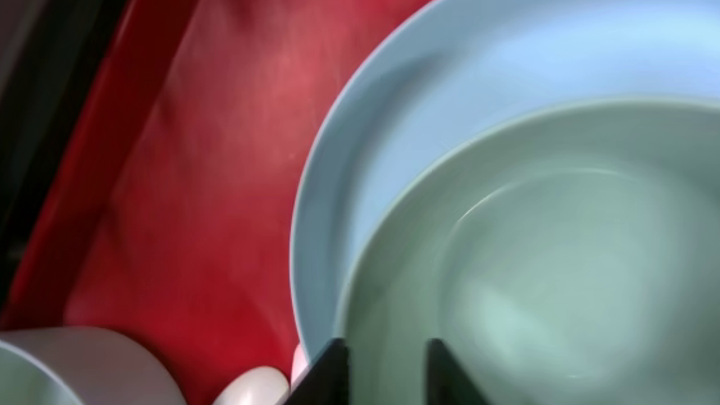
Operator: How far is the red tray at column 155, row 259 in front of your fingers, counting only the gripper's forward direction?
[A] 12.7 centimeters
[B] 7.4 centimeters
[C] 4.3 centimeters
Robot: B
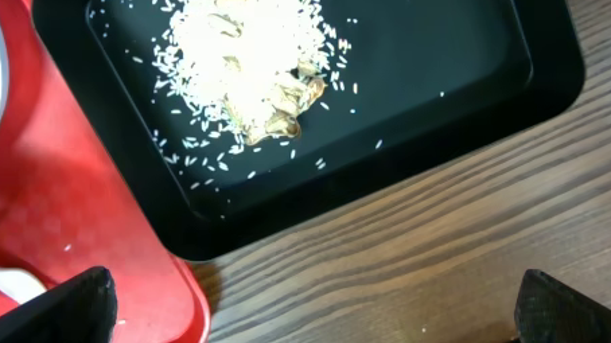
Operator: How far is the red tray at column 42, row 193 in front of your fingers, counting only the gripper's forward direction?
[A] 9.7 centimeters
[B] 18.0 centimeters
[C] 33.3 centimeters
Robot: B
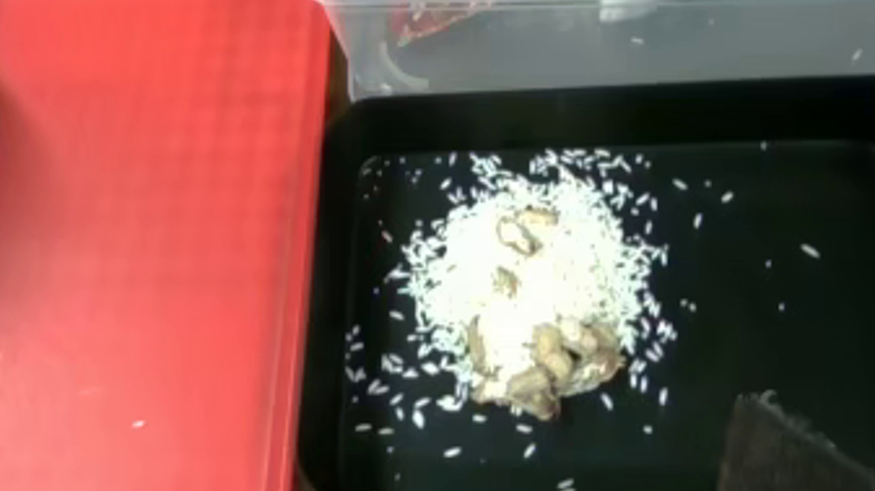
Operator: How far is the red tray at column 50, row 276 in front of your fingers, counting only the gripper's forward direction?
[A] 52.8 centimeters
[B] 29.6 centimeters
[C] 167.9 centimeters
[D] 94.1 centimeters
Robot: B
